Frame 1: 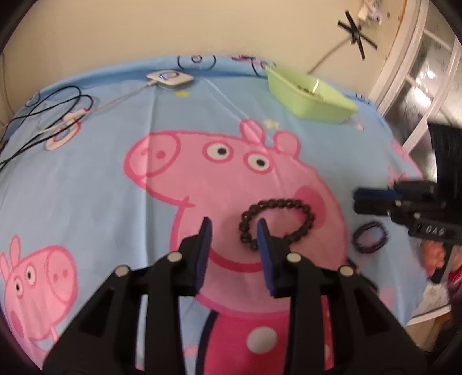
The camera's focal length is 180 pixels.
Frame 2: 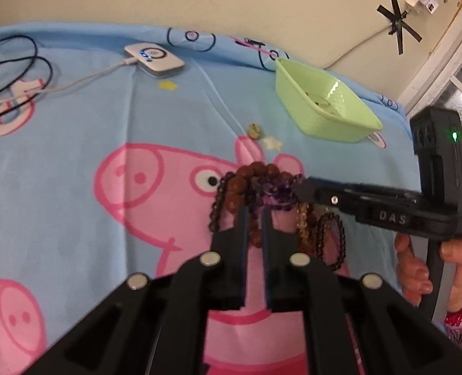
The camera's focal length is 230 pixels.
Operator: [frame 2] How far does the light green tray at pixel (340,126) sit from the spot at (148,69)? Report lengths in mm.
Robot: 277
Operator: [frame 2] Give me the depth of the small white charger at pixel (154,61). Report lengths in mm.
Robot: 278
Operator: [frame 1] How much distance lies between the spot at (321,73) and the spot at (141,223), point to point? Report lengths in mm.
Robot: 581
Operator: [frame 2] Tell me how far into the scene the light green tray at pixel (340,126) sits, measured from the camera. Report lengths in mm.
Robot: 293
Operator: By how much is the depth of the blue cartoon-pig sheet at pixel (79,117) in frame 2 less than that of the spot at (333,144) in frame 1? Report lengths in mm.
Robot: 55
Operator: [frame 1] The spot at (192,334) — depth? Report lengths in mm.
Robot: 85
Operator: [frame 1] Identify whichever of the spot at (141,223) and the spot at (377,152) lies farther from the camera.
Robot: spot at (377,152)
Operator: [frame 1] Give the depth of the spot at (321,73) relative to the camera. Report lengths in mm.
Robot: 418
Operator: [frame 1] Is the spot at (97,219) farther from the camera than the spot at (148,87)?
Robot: nope
